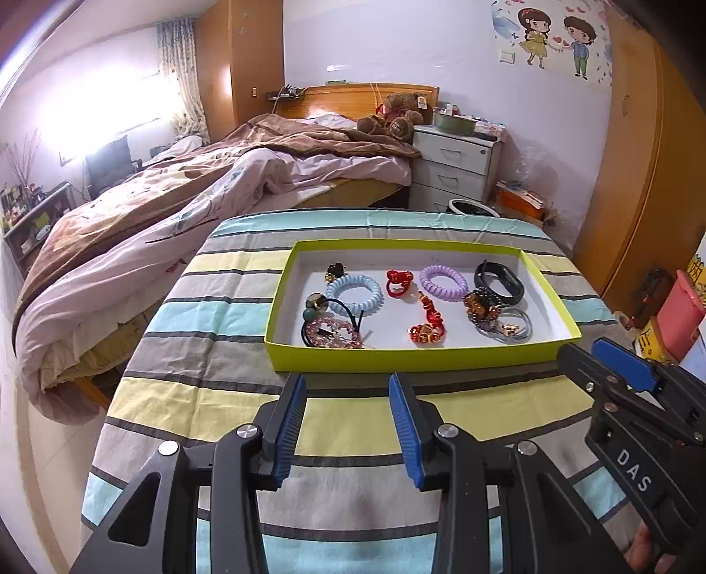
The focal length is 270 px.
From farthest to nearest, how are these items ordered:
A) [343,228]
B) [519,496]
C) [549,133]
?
[549,133], [343,228], [519,496]

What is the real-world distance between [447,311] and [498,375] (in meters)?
0.08

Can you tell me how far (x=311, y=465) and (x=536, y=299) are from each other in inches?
11.34

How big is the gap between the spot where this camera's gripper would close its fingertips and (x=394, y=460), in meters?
0.08

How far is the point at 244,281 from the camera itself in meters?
0.29

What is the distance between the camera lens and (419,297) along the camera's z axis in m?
0.25

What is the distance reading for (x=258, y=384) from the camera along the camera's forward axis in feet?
0.65

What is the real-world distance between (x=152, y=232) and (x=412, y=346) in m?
0.61

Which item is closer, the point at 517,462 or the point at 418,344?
the point at 517,462

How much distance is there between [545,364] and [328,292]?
226 millimetres

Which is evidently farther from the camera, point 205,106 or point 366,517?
point 205,106

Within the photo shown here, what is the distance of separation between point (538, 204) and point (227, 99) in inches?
96.87

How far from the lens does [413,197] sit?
1326 millimetres

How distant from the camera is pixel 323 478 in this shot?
149 mm

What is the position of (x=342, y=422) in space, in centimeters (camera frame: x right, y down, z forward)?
(-0.6, 7.9, 17.8)

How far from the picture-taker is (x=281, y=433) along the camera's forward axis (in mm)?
79

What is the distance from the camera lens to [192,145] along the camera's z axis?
1.85m

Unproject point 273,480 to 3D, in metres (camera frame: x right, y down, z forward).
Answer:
(-0.022, 0.049, 0.064)

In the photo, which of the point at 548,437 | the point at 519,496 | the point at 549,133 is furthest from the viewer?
the point at 549,133

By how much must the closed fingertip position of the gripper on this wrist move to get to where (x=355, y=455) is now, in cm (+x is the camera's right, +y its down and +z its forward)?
(0.4, 6.2, 3.1)

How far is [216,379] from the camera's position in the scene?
197 millimetres

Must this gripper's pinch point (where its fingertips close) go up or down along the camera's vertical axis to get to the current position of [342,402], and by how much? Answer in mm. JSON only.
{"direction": "down", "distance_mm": 33}

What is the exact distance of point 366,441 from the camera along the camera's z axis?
16.8 cm

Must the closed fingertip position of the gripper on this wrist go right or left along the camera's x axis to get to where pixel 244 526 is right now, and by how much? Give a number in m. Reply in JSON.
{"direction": "left", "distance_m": 0.023}

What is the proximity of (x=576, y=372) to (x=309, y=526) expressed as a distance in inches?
7.08

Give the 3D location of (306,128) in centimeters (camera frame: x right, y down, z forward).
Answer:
(-28.1, -116.8, 146.1)
